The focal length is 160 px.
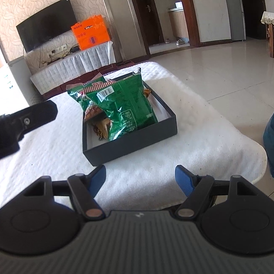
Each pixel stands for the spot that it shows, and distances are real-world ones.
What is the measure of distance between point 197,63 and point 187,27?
3.459ft

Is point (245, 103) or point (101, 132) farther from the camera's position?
point (245, 103)

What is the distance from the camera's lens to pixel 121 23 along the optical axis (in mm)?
1757

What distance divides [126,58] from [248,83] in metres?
1.68

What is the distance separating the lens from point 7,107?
1545mm

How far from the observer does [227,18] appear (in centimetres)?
183.0

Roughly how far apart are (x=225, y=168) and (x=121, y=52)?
7.285 ft

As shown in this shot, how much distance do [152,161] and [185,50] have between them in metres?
2.66

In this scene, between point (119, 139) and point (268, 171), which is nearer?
point (119, 139)

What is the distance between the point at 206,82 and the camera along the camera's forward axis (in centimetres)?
127.7

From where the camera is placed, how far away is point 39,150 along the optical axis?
356 mm

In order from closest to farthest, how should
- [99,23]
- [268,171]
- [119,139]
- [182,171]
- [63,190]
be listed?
[63,190] < [182,171] < [119,139] < [268,171] < [99,23]

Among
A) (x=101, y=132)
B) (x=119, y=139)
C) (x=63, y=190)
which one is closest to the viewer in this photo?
(x=63, y=190)

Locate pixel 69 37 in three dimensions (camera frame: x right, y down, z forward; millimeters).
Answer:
(-955, -1374, 1713)

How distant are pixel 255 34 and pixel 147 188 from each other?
3869 millimetres

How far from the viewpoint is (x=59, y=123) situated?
0.43 m

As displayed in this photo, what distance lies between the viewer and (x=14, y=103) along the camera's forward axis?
61.03 inches

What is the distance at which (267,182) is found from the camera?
0.50m

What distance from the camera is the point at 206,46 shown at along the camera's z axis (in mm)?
2210

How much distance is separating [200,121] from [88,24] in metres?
1.79

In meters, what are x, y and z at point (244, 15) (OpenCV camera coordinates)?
(2.239, -2.502, 1.912)

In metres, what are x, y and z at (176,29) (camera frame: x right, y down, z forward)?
(0.833, -2.287, 2.707)
